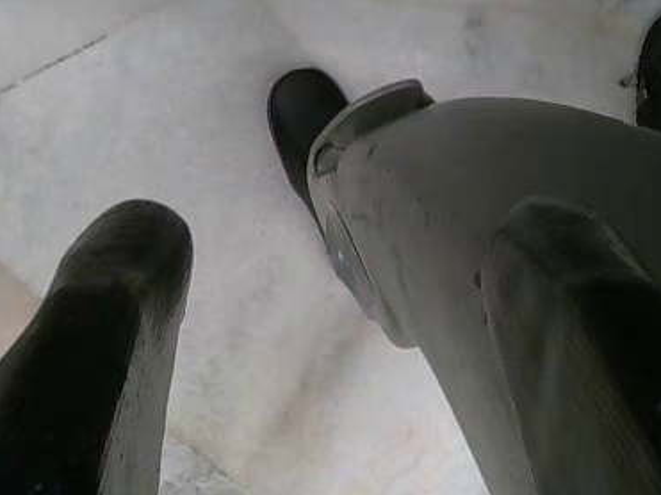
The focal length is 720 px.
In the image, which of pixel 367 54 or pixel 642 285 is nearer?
pixel 642 285

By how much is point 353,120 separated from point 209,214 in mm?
224

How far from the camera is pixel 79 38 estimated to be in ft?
1.790

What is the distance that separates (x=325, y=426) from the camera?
0.642m

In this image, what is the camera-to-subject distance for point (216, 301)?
609 millimetres

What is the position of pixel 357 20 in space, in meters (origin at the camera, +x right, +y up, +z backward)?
(0.022, 0.184, -0.570)

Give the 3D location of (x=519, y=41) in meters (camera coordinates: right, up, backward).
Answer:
(0.155, 0.169, -0.587)

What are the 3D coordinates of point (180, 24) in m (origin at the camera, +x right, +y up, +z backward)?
(-0.119, 0.178, -0.553)

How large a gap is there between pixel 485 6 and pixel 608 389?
556mm

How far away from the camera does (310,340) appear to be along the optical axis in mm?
623

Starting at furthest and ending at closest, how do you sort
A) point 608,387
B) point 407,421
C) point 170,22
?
point 407,421
point 170,22
point 608,387

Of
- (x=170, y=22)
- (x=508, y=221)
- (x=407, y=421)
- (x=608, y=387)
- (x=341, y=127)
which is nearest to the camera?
(x=608, y=387)

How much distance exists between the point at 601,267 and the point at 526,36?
549mm

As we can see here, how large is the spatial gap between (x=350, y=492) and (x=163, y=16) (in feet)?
1.467

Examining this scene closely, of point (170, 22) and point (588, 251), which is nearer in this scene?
point (588, 251)

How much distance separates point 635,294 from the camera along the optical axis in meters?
0.077

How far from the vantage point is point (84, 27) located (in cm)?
54.4

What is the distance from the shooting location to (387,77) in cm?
58.4

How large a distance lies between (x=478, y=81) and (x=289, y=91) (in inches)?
6.23

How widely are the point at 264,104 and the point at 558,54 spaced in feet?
0.808

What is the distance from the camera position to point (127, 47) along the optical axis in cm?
55.2

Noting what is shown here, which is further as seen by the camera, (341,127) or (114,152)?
(114,152)

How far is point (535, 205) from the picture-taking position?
0.106 m
